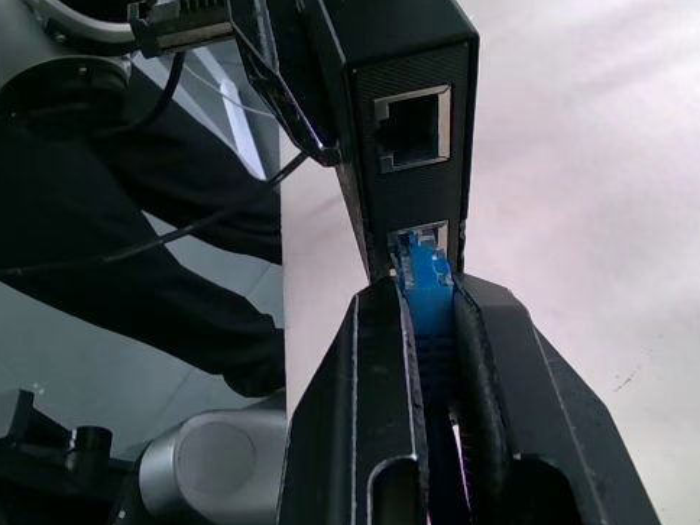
Range to the spot at (556, 58)? A rough figure will do.
Its depth is about 29 cm.
How far apart are the spot at (556, 58) and the spot at (382, 127) in real space, point to point? A rough figure will do.
25 cm or so.
What's the distance from my viewpoint to the spot at (382, 127)? A rough figure will do.
About 8 cm from the camera.
